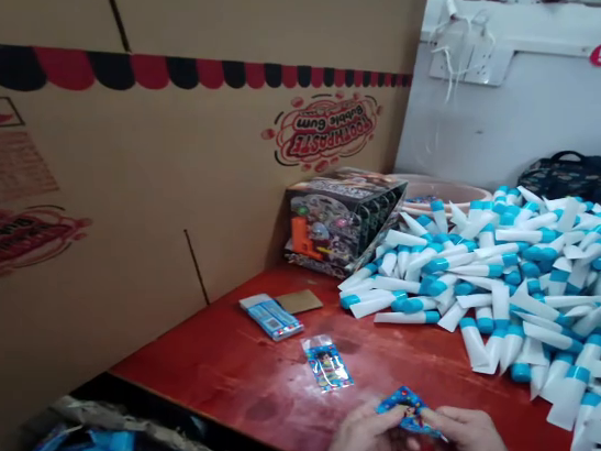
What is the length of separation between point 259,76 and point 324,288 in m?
0.42

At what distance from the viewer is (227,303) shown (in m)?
0.59

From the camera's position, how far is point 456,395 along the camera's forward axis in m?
0.38

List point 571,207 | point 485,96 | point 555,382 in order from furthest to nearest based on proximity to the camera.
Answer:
point 485,96 → point 571,207 → point 555,382

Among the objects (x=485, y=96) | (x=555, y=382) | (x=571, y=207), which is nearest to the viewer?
(x=555, y=382)

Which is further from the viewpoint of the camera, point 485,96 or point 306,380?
point 485,96

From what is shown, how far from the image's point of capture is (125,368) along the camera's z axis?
479 millimetres

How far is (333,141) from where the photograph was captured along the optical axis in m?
0.72

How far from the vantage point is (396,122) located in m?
0.95

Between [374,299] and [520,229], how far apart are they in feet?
1.14

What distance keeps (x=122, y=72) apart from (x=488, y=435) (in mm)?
545

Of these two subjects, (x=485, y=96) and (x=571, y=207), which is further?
(x=485, y=96)

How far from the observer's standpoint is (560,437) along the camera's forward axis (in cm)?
31.6

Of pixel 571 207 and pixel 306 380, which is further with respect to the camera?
pixel 571 207

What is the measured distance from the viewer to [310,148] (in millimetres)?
662

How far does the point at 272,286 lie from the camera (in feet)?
2.05

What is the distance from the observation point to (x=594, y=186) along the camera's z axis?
684 millimetres

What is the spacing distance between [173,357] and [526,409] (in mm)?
483

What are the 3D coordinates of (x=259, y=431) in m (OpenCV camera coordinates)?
(-0.049, 0.308, 0.372)

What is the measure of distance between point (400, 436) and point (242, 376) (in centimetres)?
22.8

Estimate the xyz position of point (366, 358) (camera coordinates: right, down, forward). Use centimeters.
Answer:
(9.2, 25.4, 46.2)

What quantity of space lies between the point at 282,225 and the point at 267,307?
0.21m

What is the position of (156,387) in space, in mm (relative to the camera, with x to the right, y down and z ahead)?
(-175, 266, 444)
